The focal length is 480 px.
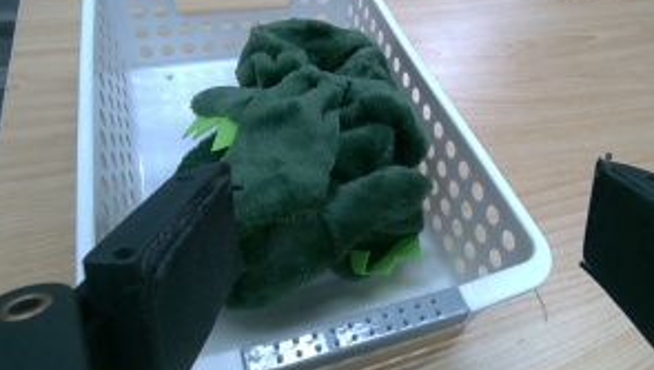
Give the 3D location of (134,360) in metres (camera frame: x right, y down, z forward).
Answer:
(-0.026, 0.024, 0.068)

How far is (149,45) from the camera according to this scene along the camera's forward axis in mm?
332

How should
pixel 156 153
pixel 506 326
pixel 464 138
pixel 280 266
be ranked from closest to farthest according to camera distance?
pixel 280 266, pixel 464 138, pixel 506 326, pixel 156 153

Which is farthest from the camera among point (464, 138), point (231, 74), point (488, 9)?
point (488, 9)

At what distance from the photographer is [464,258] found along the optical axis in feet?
0.805

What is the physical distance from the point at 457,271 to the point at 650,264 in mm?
181

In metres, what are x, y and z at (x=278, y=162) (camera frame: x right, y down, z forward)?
(-0.019, -0.009, 0.190)

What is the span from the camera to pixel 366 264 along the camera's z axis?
0.794ft

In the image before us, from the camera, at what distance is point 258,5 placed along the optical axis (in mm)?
357

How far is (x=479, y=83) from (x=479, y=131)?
5.6 cm

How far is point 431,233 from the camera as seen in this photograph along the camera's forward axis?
27.3 cm

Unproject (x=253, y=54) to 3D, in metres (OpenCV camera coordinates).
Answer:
(-0.040, -0.073, 0.269)

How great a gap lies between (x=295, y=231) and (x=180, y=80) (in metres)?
0.192

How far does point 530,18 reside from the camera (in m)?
0.444

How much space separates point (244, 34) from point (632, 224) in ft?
1.019

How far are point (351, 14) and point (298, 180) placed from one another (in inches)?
7.70

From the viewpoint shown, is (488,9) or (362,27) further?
(488,9)

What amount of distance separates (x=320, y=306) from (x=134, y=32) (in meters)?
0.218

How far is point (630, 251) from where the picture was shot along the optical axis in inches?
3.21

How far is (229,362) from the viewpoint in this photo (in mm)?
156

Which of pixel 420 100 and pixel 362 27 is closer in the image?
pixel 420 100

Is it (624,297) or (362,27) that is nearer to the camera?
(624,297)

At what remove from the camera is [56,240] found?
261mm
